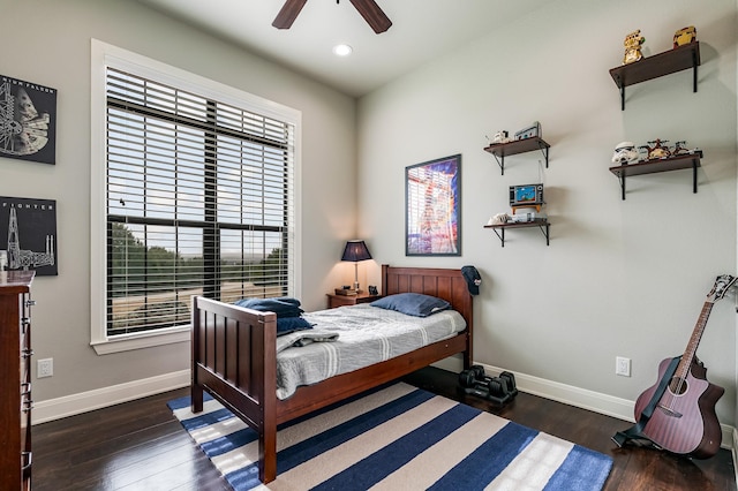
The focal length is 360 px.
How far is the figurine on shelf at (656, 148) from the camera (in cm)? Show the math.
Opposite edges: (638, 151), (670, 151)
Real size: about 19.4 cm
Apparent size = 670 - 638 = 32 px
Depth = focal length * real size / apparent size = 360 * 19.4 / 32 = 218.2 cm
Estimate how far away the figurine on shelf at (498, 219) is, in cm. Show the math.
Opposite edges: (488, 220), (510, 218)
Real size: about 18.1 cm
Apparent size = sqrt((510 - 488)^2 + (220 - 218)^2) = 22 px
Depth = focal length * real size / apparent size = 360 * 18.1 / 22 = 296.2 cm
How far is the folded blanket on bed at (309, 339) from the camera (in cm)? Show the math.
Opposite edges: (276, 345), (337, 332)
Real size: about 36.7 cm
Apparent size = sqrt((337 - 276)^2 + (345 - 332)^2) = 62 px
Depth = focal length * real size / apparent size = 360 * 36.7 / 62 = 213.1 cm
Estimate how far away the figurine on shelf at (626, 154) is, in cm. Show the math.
Opposite edges: (611, 158), (638, 158)
Real size: about 17.1 cm
Apparent size = 638 - 611 = 27 px
Depth = focal length * real size / apparent size = 360 * 17.1 / 27 = 228.0 cm
